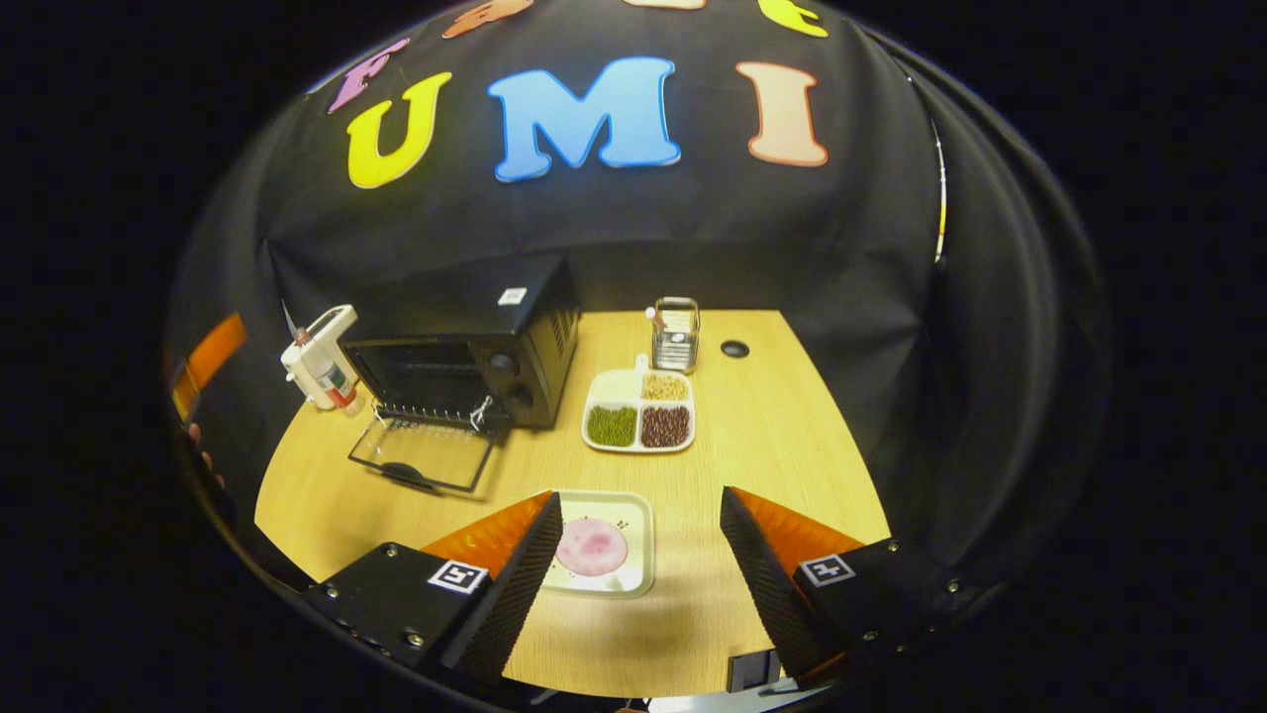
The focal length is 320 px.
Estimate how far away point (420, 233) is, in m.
0.491
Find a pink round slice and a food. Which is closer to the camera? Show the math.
Pink round slice: pixel (591, 553), depth ≈ 28.4 cm
Food: pixel (609, 427), depth ≈ 43.0 cm
Depths: 28.4 < 43.0
Closer to the camera: pink round slice
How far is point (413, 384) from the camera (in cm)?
42.0
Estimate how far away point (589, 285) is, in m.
0.597
